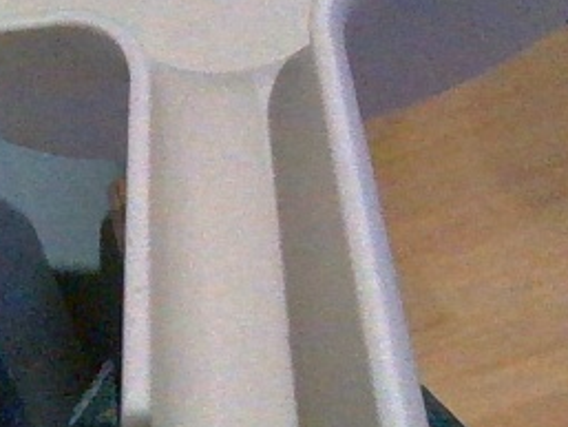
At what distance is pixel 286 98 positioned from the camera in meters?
0.114

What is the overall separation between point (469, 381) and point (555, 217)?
5.00 inches

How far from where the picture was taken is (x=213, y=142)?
0.378 ft

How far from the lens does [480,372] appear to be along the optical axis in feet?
1.413

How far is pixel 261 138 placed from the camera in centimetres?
11.9

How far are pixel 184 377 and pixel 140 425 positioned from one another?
1.0cm

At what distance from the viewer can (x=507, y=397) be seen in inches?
16.40

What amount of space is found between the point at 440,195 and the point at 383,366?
475 mm

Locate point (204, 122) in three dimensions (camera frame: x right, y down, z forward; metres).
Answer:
(-0.011, -0.012, 0.117)

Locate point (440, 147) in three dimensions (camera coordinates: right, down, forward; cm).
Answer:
(10.0, -4.3, 58.5)

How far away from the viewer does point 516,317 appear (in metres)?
0.455

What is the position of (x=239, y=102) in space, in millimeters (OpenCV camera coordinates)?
(-6, -15, 121)

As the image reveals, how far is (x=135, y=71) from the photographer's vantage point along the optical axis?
11.2cm

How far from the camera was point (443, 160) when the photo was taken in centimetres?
57.2

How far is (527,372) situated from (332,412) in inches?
14.20

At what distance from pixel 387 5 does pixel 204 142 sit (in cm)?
3.0

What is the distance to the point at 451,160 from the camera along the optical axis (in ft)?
1.870
